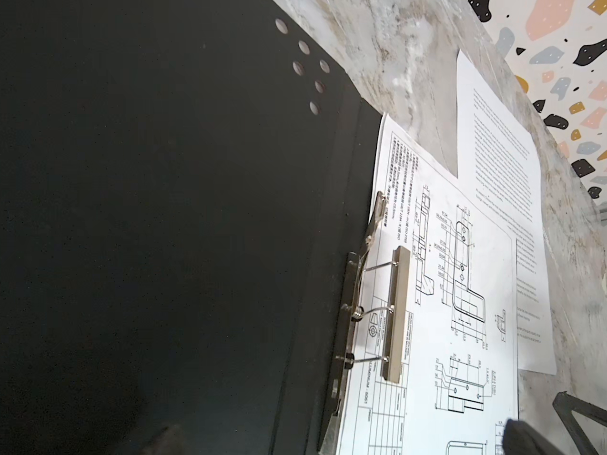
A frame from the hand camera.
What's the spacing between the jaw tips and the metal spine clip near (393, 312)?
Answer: about 8.6 centimeters
